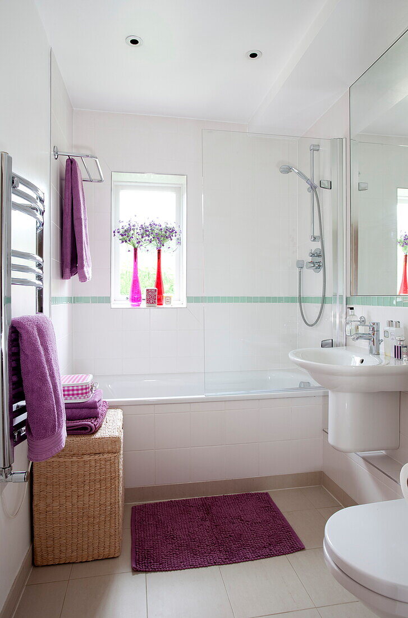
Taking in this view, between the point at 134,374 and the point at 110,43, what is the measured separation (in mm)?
2202

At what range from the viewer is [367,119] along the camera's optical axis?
2.09 meters

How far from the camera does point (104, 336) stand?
305 cm

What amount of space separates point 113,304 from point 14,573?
1973 millimetres

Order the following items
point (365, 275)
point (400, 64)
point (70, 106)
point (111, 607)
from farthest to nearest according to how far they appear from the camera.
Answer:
point (70, 106), point (365, 275), point (400, 64), point (111, 607)

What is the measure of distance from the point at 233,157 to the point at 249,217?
0.37m

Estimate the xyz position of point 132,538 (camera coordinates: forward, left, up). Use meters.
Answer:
(1.90, 0.35, -1.12)

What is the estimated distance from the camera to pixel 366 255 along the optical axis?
2.20 meters

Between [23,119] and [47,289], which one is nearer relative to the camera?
[23,119]

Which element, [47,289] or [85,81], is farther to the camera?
[85,81]

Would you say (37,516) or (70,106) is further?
(70,106)

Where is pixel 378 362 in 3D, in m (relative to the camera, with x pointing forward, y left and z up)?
(1.84, -0.82, -0.25)

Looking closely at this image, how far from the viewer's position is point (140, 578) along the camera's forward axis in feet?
5.41

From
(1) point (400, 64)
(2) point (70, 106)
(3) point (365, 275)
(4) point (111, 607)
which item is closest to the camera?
(4) point (111, 607)

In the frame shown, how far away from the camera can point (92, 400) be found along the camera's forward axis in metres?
1.90

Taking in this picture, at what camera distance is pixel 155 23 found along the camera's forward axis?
2.01 m

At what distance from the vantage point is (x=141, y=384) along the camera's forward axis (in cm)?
304

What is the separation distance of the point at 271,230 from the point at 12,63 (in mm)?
1503

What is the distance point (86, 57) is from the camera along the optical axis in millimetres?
2309

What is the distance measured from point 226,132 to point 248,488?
2.13 metres

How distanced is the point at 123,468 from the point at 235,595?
2.69ft

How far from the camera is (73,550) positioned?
5.69ft

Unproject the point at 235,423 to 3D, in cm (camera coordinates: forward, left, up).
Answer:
(228, -18, -67)
